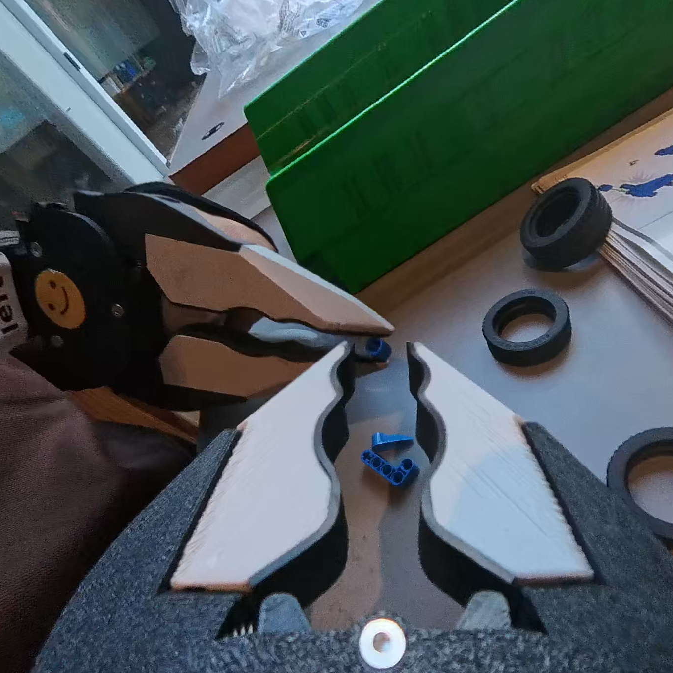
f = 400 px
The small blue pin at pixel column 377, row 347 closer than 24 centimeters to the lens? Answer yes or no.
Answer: Yes.
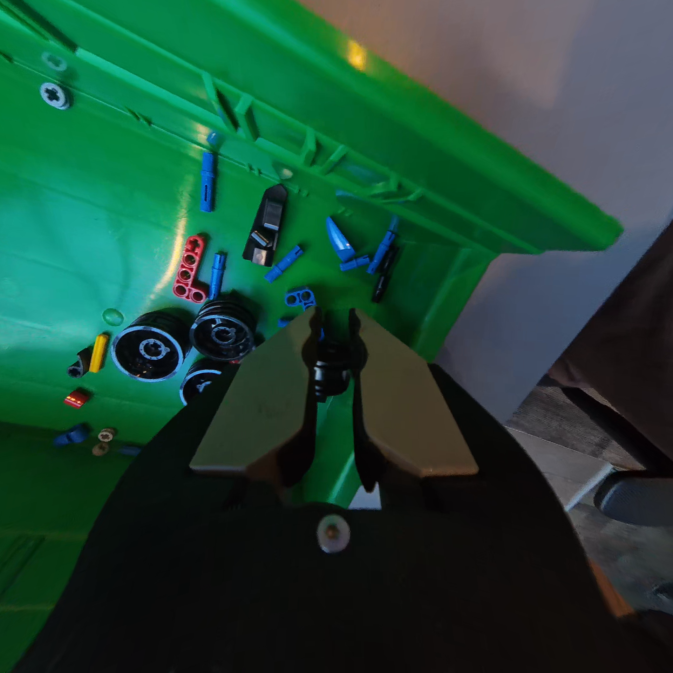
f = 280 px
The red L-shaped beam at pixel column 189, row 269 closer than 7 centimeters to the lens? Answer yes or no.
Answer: No.
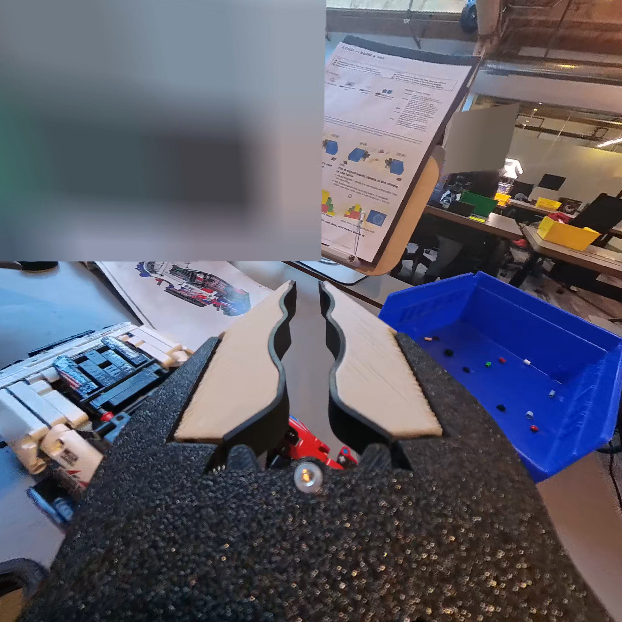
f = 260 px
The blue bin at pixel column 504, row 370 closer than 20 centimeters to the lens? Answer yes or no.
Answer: No.
